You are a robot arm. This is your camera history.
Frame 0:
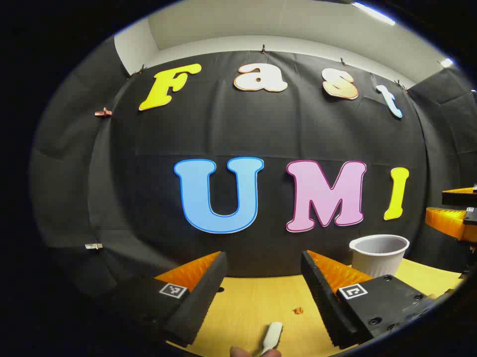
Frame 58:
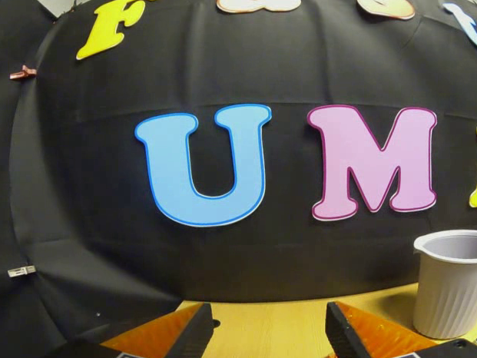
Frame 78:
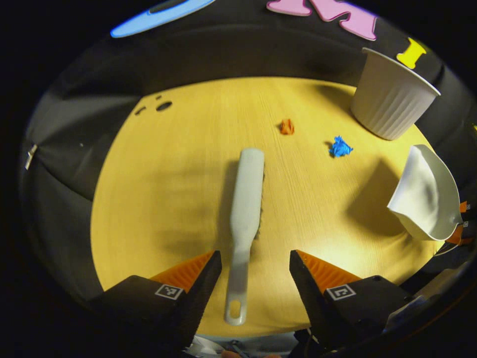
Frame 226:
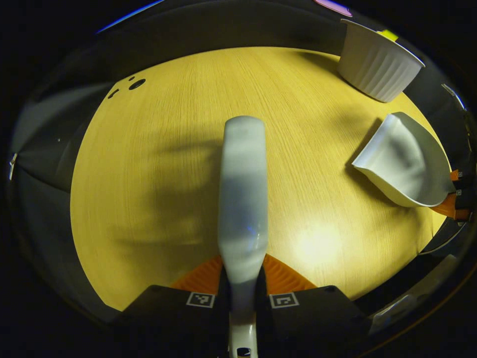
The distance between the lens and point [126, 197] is 18.8 centimeters.
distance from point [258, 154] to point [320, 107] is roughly 20.4 centimeters
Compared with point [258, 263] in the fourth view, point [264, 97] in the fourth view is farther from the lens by 13.6 centimeters.
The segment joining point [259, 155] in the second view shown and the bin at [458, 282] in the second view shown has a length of 56.6 centimeters.
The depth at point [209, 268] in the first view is 10.8 centimeters.
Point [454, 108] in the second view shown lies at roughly 50.7 centimeters from the camera.
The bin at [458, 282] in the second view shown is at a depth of 29.8 centimeters.
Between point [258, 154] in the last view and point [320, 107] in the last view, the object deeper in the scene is point [320, 107] in the last view.
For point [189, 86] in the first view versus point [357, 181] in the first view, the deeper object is point [189, 86] in the first view.
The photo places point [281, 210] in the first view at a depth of 59.0 centimeters.
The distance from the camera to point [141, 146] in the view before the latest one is 33.6 centimeters.
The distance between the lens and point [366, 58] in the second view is 54.3 centimeters.
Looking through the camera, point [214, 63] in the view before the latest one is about 34.5 centimeters away.
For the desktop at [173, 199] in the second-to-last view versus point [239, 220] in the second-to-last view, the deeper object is the desktop at [173, 199] in the second-to-last view.
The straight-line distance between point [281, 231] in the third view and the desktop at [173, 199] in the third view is 18.9 centimeters.
